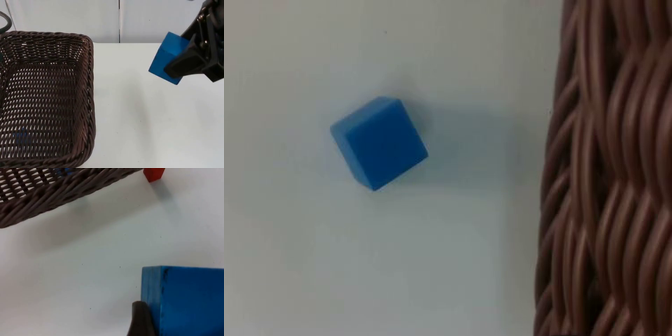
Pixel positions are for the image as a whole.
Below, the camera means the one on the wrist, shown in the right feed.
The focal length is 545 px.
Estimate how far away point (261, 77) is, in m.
0.242
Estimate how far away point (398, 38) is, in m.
0.258
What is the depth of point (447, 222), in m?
0.285
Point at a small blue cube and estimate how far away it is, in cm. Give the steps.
Pixel: (379, 142)
Edge pixels: (360, 108), (398, 175)
Size in the image = sqrt((398 - 360)^2 + (175 - 108)^2) = 77 px
True size: about 3.6 cm
Distance = focal length * true size / size in the image = 545 * 3.6 / 77 = 25.5 cm
